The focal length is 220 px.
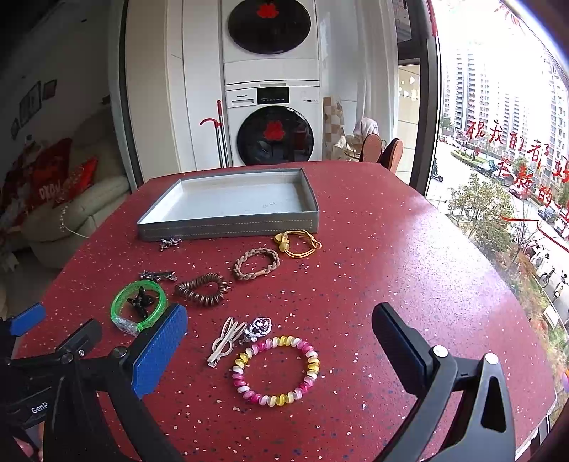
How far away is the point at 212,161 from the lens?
1.38 m

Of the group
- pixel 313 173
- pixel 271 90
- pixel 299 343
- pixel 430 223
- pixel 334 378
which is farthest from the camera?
pixel 271 90

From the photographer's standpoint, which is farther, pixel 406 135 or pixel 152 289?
pixel 406 135

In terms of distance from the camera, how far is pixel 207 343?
0.599 ft

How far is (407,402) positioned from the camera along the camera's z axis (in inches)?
4.70

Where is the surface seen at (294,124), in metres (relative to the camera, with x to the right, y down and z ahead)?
(0.106, -0.750, 1.243)

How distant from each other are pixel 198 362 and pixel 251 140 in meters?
1.36

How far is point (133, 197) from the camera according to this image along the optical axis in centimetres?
51.2

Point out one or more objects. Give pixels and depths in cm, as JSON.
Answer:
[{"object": "grey tray", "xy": [228, 227], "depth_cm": 31.0}]

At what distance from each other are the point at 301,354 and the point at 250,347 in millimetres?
45

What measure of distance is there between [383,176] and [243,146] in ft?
3.41

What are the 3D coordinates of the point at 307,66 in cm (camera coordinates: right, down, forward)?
(17.7, -108.0, 101.4)

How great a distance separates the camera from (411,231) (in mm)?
315

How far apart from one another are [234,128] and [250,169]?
0.85 metres

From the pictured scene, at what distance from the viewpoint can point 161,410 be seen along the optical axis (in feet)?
0.40

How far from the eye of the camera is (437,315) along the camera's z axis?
0.604 ft

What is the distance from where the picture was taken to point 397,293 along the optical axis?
8.61 inches

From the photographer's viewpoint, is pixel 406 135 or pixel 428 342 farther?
pixel 406 135
